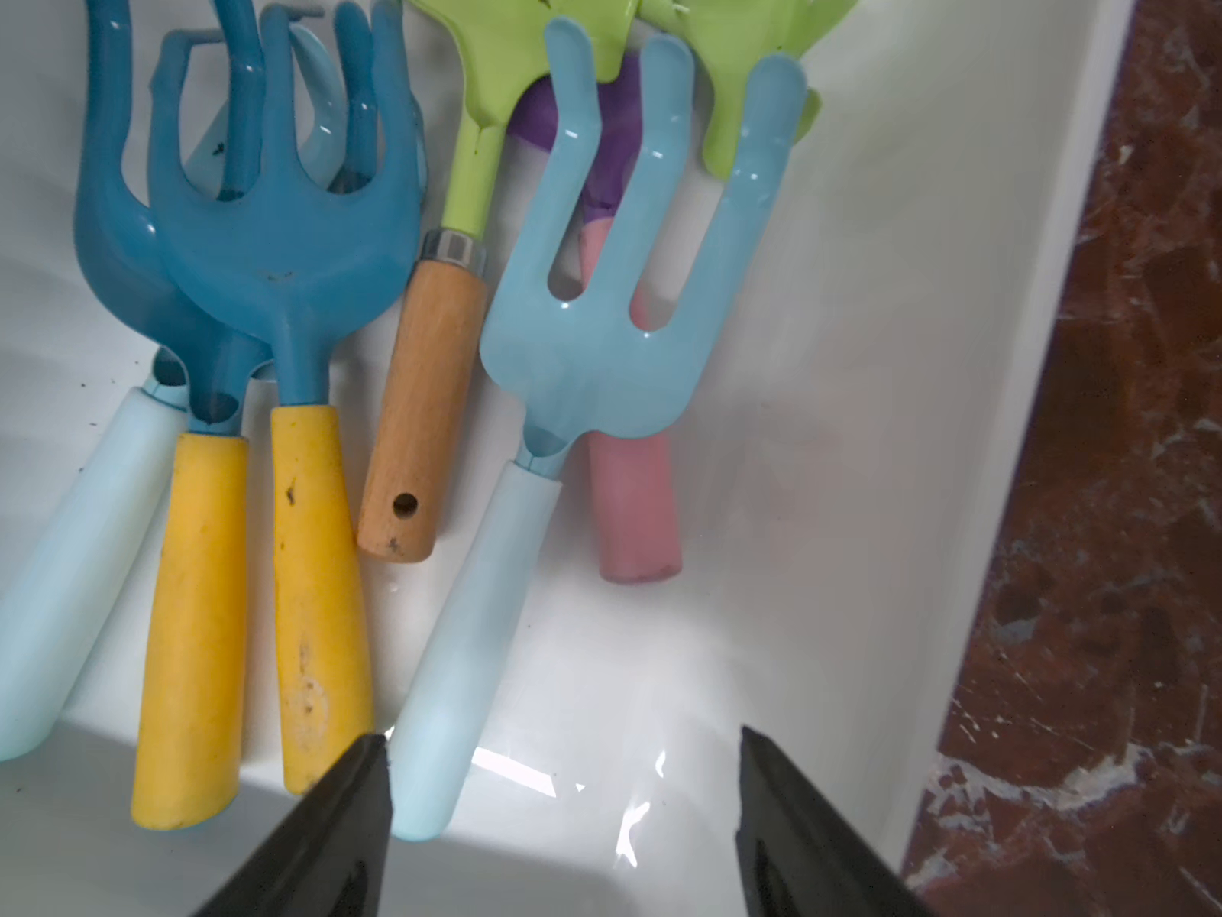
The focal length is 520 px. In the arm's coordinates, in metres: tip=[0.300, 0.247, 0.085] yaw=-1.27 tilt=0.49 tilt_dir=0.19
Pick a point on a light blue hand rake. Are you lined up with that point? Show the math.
Light blue hand rake: pixel (595, 334)
Going straight down, the gripper lands at: (547, 632)
Offset right in the image ≈ 0.012 m
Offset up in the image ≈ 0.086 m
Image right, in the arm's axes = (cos(yaw), sin(yaw)) = (cos(-1.27), sin(-1.27)) = (0.296, -0.955)
Image up, in the arm's axes = (-sin(yaw), cos(yaw)) = (0.955, 0.296)
Move = offset right × image right + offset up × image up = 0.012 × (0.296, -0.955) + 0.086 × (0.955, 0.296) = (0.086, 0.014) m
New position = tip + move = (0.300, 0.247) + (0.086, 0.014) = (0.386, 0.261) m
Length of the move = √(0.086² + 0.014²) = 0.087 m
Lined up (within 0.02 m)? 0.087 ≥ 0.02, so no
